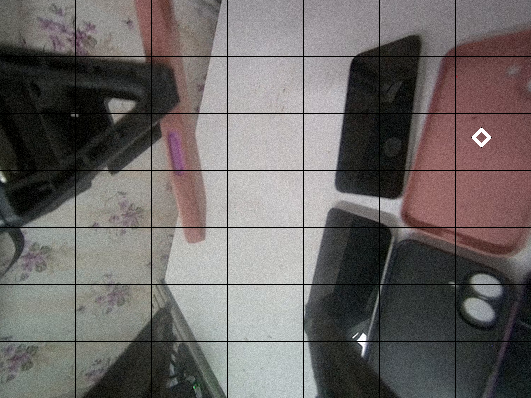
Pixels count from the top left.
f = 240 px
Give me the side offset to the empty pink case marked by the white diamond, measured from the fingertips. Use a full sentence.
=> The sideways correction needed to align the end effector with the empty pink case marked by the white diamond is 19.2 cm right.
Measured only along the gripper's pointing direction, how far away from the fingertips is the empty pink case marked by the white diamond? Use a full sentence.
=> Counting only the direction the gripper points, the empty pink case marked by the white diamond is ahead of the jaw tips by 12.2 cm.
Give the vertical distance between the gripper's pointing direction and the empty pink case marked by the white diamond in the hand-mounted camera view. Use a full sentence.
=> In end-effector coordinates, the vertical delta from the gripper's pointing axis to the empty pink case marked by the white diamond is 3.4 cm up.
